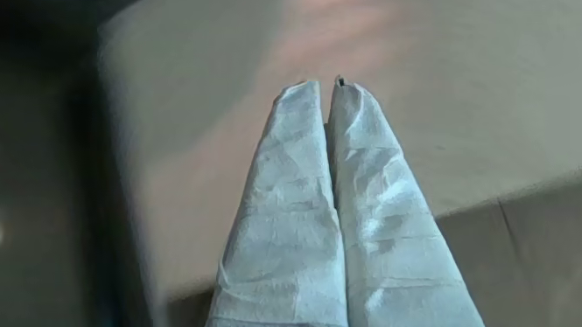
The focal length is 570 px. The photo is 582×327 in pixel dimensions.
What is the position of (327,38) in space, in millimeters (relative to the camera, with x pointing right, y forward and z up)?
(28, 432, 97)

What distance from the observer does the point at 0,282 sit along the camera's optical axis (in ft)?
1.599

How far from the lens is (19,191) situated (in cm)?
49.1

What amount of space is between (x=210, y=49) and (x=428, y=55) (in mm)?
173

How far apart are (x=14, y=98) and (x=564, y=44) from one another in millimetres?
453

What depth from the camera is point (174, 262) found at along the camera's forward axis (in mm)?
450

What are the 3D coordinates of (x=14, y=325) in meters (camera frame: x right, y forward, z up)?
(-0.238, 0.480, -0.139)

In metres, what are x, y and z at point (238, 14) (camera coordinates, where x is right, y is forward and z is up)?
(-0.044, 0.453, 0.122)

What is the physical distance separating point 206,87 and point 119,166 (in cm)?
10.1

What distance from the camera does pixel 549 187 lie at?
385 mm

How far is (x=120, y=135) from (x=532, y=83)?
323 millimetres

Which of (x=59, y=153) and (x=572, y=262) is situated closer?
(x=572, y=262)

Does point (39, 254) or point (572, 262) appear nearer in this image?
point (572, 262)

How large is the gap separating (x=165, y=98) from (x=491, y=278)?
0.284m

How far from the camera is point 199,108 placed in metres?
0.455

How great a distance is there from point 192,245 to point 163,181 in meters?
0.058

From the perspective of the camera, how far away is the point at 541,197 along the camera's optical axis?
0.386 metres

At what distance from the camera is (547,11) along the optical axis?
1.283ft

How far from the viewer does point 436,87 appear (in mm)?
408

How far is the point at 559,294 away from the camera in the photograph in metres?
0.381
